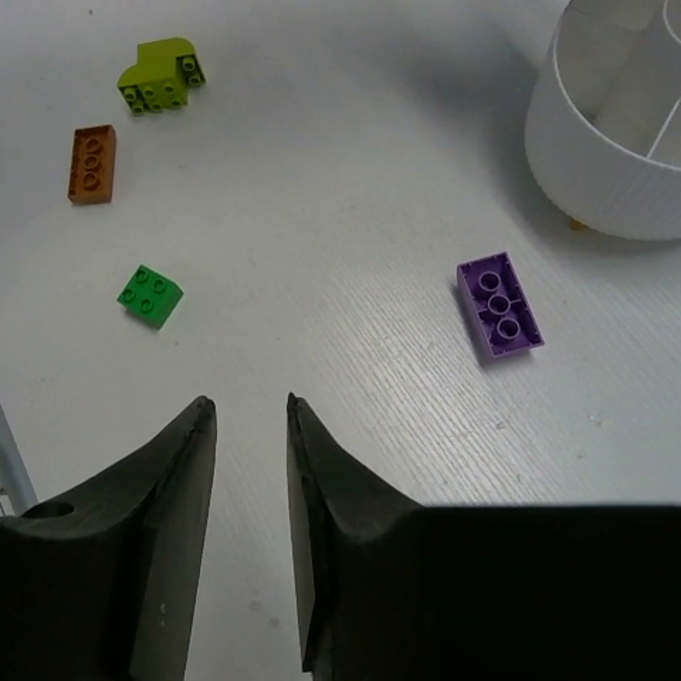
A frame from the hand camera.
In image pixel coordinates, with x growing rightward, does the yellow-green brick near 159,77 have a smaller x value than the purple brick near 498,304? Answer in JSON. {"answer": "yes"}
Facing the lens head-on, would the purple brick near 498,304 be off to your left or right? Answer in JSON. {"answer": "left"}
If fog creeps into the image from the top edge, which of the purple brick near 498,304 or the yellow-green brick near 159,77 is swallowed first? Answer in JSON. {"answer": "the yellow-green brick"}
